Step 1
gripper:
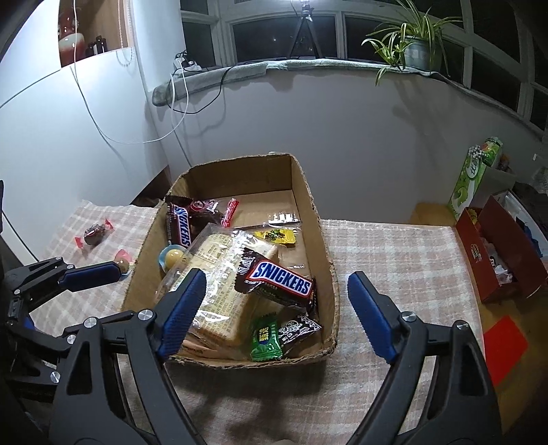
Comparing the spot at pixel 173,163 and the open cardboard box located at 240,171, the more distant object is the spot at pixel 173,163.
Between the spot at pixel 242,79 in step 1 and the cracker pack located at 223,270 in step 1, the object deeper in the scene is the spot at pixel 242,79 in step 1.
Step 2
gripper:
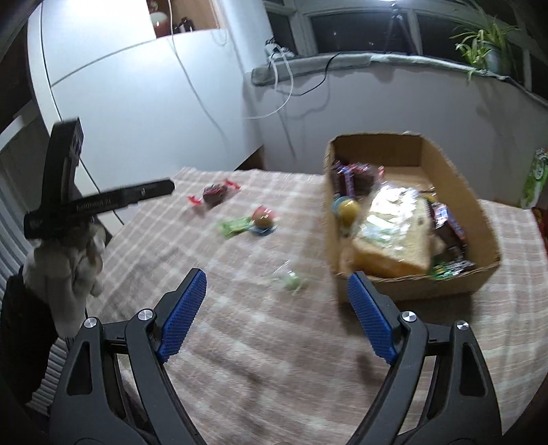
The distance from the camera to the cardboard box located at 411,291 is 13.1 cm.
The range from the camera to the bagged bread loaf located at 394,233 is 17.7 cm.
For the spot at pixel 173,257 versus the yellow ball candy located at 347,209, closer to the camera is the yellow ball candy located at 347,209.
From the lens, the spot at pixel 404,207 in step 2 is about 19.0 cm away.
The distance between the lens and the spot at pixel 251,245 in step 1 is 19.4 cm.
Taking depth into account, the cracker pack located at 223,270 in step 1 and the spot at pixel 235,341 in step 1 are 6.3 cm apart.
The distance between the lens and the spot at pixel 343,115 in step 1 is 50.7 cm.
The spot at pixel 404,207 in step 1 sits 65.0 cm from the camera.
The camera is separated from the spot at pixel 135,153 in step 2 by 40.3 cm.
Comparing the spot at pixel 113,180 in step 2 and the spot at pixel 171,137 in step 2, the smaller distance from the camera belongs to the spot at pixel 113,180 in step 2.
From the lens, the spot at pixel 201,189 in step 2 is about 40.9 cm away.
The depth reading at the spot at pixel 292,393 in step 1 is 12.7 cm.
